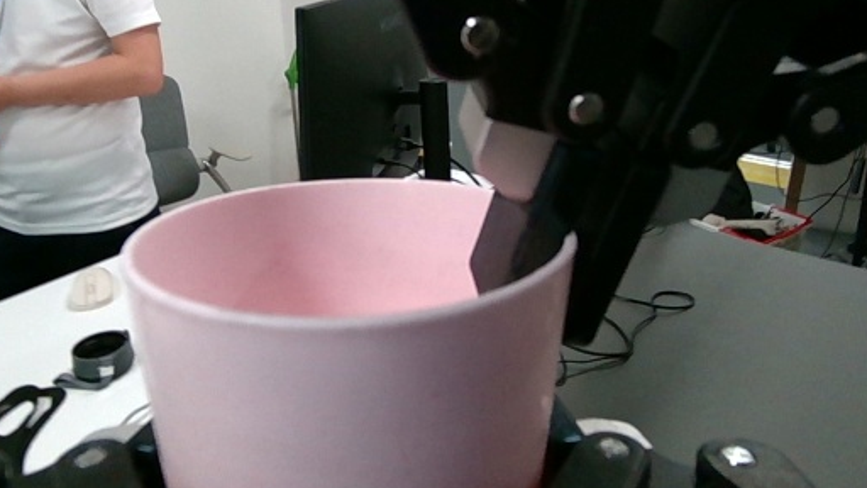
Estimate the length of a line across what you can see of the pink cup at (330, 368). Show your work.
Physical span: about 6.4 cm
Edge pixels: (143, 368), (554, 368)
Span in pixels = 554 - 143 = 411 px
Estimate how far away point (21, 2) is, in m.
1.087
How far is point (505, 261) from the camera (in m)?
0.123
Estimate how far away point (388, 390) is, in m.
0.088
